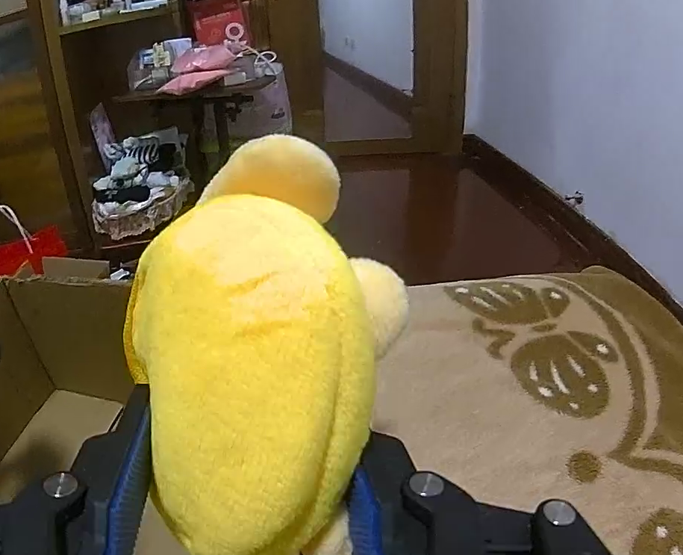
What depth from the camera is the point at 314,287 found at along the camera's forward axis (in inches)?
3.40

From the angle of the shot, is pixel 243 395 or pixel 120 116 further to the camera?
pixel 120 116

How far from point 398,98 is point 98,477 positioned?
81.03 inches

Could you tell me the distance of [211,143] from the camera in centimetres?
141.4

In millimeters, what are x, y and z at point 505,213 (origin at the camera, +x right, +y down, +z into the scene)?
(627, -235, 1653)

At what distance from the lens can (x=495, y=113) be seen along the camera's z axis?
5.973ft

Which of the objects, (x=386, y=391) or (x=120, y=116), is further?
(x=120, y=116)

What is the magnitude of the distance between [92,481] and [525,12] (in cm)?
186.8

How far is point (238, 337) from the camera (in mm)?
81

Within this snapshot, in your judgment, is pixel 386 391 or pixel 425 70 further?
pixel 425 70

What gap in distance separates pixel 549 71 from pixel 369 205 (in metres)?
0.845

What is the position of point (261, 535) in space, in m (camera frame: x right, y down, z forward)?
(-0.013, 0.048, 0.075)

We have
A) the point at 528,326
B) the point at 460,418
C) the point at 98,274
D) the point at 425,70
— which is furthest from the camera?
the point at 425,70

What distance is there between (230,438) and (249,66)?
1172 mm

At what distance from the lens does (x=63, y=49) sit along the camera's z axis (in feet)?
3.118

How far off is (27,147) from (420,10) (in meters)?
1.585

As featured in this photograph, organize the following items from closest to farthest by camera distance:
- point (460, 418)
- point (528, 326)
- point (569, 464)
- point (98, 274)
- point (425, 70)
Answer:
point (569, 464), point (460, 418), point (528, 326), point (98, 274), point (425, 70)

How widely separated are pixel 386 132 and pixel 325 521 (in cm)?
205.5

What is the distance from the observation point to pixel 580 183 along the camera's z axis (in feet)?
4.546

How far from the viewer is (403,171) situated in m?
1.923

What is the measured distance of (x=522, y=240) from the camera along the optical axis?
1.489m

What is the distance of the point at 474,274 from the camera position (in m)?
1.321

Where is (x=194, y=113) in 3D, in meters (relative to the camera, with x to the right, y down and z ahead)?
(-0.463, -0.542, 1.385)
